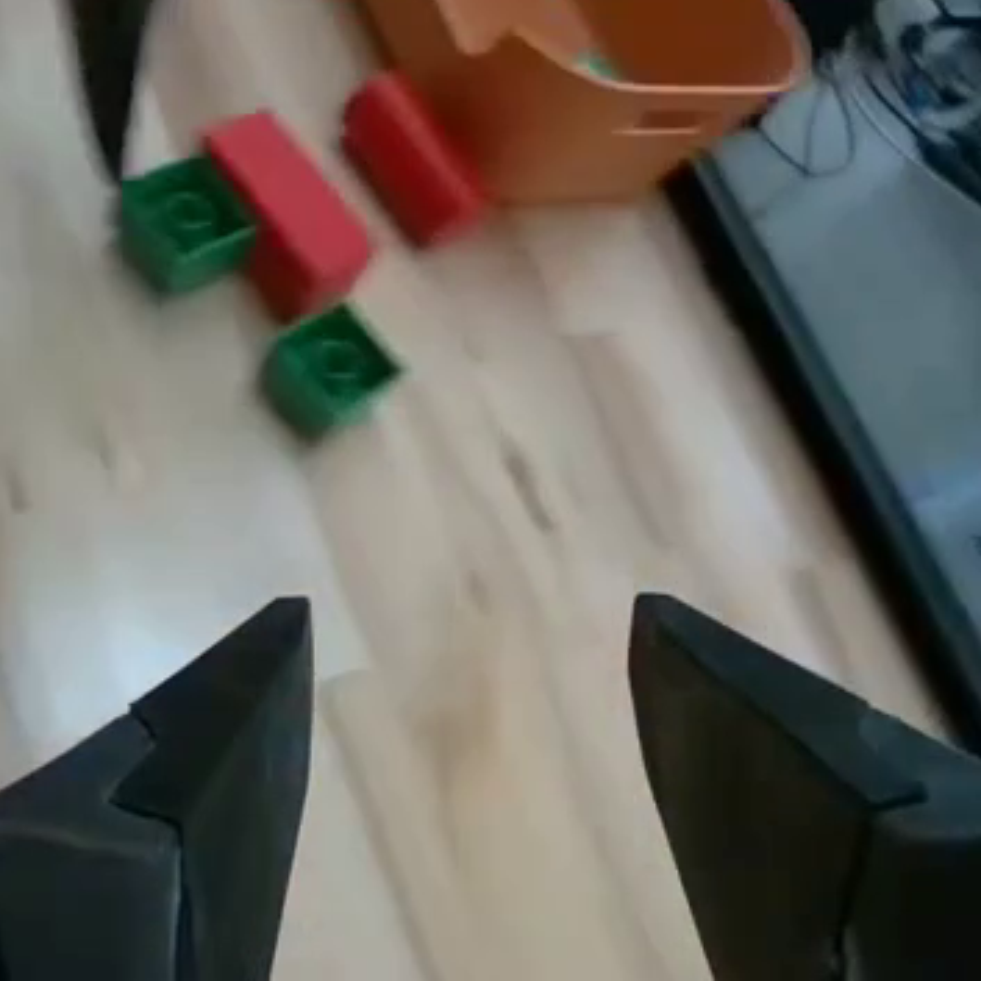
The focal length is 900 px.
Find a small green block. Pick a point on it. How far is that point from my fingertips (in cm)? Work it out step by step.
Where the fingertips would meet: at (471, 638), depth ≈ 10.9 cm
Small green block: at (184, 218), depth ≈ 28.2 cm
Forward = object depth - fingertip depth = 28.2 - 10.9 = 17.3 cm
Right of the fingertips ≈ -7.3 cm
Down from the fingertips ≈ -10.2 cm
Distance = sqrt(forward^2 + right^2 + down^2) = sqrt(17.3^2 + (-7.3)^2 + (-10.2)^2) = 21.4 cm
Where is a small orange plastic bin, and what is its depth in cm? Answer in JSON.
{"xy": [512, 51], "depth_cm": 29.3}
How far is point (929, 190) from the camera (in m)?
2.398
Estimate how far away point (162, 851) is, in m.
0.059
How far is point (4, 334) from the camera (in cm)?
26.0
